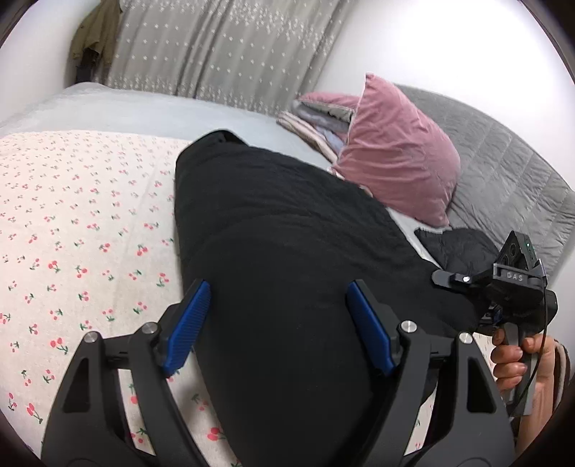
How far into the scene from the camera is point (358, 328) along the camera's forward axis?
0.09 meters

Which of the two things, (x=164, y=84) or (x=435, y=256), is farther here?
(x=164, y=84)

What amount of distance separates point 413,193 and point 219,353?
717mm

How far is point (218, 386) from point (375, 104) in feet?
2.33

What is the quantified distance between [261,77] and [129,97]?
1.62 m

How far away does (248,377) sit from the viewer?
8.4 cm

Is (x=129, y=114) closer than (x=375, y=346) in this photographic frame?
No

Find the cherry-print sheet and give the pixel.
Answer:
(72,234)

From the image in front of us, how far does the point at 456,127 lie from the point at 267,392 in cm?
134.3

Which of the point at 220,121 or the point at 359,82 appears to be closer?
the point at 220,121

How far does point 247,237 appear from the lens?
14.1 cm

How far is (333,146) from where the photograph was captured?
2.708 ft

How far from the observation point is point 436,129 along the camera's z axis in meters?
0.56

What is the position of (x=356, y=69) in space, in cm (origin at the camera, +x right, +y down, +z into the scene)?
(70.7, -153.9, 157.6)

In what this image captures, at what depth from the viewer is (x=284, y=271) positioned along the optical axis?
0.12 meters

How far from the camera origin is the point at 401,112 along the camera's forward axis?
524 mm

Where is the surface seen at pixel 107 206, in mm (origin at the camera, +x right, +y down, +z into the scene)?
(-220, -34, 215)

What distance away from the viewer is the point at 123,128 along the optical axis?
17.11 inches
